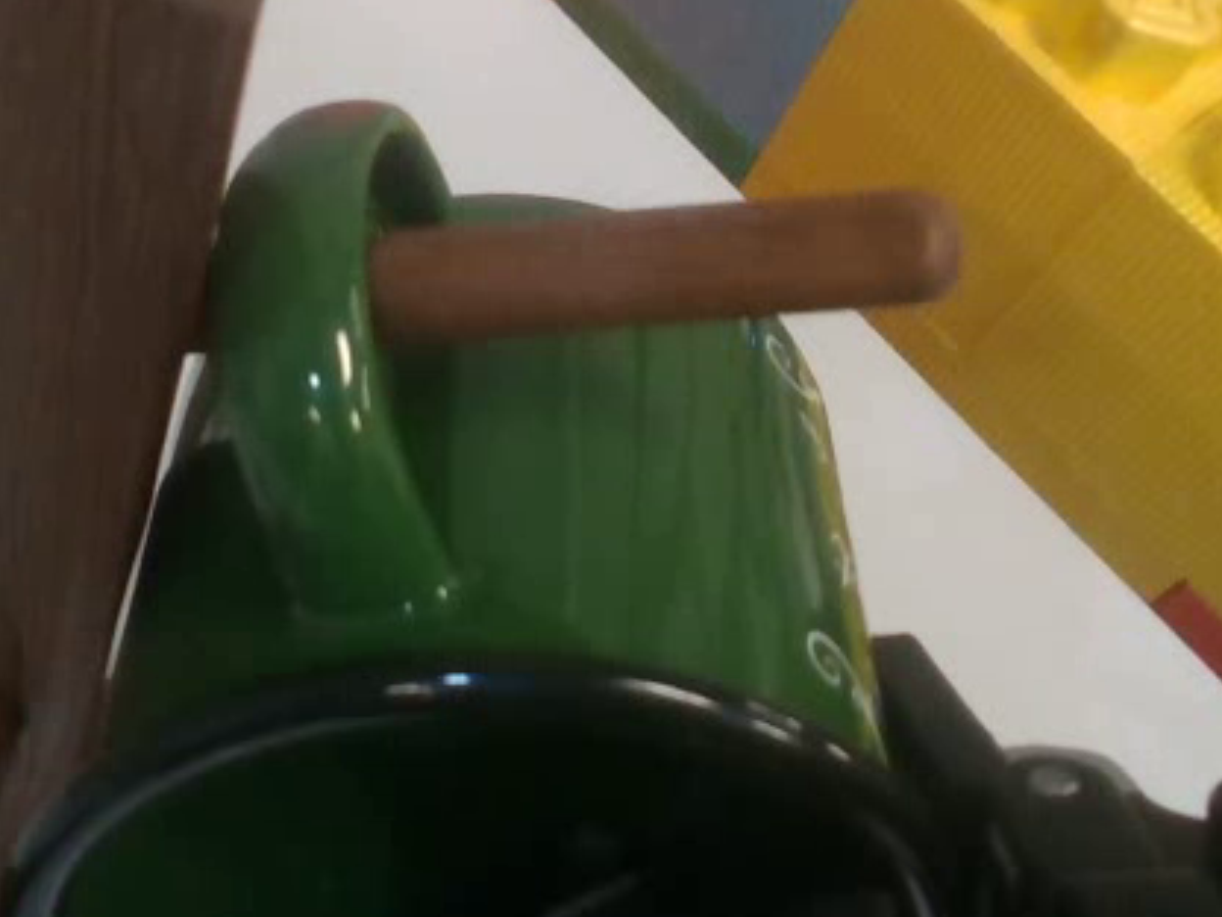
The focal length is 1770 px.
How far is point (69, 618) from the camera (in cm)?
17.6
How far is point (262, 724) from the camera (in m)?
0.132
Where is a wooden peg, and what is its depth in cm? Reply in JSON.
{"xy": [682, 263], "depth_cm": 13.6}
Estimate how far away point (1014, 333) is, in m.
0.898
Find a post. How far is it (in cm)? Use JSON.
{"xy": [66, 239], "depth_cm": 13.1}
